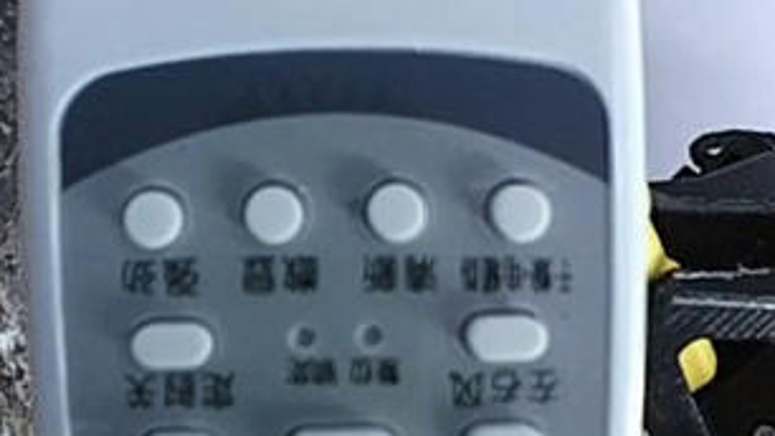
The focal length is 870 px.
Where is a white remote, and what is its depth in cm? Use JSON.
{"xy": [333, 115], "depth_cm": 6.7}
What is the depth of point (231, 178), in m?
0.067
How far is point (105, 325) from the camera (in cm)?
6.8
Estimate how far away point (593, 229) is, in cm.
6.8
